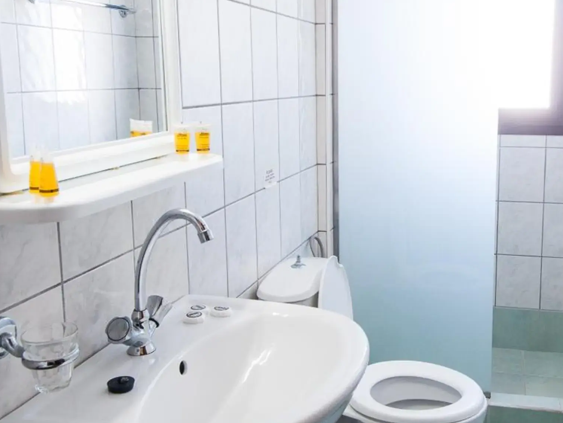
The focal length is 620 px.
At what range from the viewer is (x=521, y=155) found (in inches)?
112

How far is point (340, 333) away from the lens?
4.44 ft

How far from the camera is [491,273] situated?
229 centimetres

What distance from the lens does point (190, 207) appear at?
1517 mm

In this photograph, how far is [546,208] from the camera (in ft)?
9.35

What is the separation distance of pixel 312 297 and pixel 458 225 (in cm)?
70

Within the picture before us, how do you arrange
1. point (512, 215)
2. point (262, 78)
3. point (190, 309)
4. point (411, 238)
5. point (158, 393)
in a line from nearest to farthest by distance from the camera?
point (158, 393), point (190, 309), point (262, 78), point (411, 238), point (512, 215)

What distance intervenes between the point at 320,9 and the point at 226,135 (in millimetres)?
888

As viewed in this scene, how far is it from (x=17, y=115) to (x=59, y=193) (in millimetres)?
139

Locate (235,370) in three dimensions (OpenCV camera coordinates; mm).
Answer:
(-94, 347, 1415)

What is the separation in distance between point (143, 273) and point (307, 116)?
1149 millimetres

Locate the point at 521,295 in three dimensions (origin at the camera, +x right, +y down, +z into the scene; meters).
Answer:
(1.20, 0.42, 2.99)

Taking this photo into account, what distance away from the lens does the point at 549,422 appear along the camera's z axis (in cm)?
233

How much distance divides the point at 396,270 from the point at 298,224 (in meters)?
0.46

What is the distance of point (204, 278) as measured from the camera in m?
1.61

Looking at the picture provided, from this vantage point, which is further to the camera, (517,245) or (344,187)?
(517,245)

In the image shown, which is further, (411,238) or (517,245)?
(517,245)

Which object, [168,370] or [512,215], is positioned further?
[512,215]

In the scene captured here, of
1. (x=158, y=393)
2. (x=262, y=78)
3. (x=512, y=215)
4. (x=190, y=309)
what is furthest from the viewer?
(x=512, y=215)

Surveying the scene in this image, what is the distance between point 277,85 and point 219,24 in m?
0.42

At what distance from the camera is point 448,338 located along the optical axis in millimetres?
2391

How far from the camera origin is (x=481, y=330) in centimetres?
235

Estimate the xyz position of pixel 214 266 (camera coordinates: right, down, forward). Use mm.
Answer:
(-167, 141, 1657)
